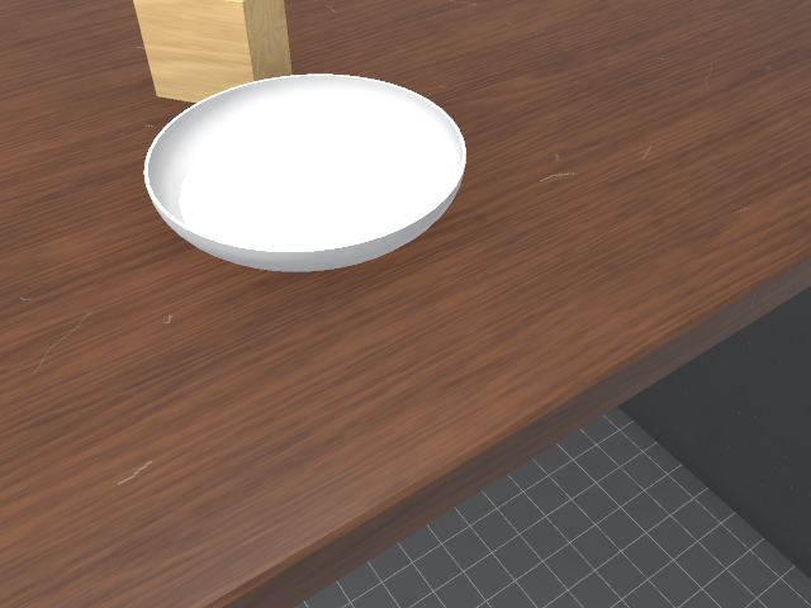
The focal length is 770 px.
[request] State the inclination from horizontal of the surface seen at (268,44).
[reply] 90 degrees.
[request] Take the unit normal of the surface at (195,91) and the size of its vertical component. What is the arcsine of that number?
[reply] 0 degrees.
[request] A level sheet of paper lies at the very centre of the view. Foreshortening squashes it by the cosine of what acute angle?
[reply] 46 degrees.
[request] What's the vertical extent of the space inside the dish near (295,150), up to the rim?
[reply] 0.8 inches.
